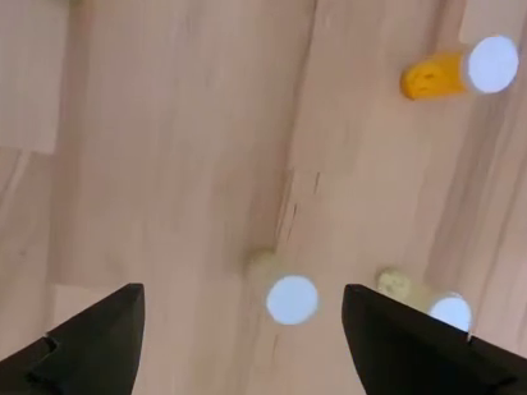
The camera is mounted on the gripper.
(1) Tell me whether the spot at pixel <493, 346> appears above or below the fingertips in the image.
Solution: Below.
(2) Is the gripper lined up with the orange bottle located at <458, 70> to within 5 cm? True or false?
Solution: false
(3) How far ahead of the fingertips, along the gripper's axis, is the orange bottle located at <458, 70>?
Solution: About 0.127 m.
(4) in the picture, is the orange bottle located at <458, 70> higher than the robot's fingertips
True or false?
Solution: True.
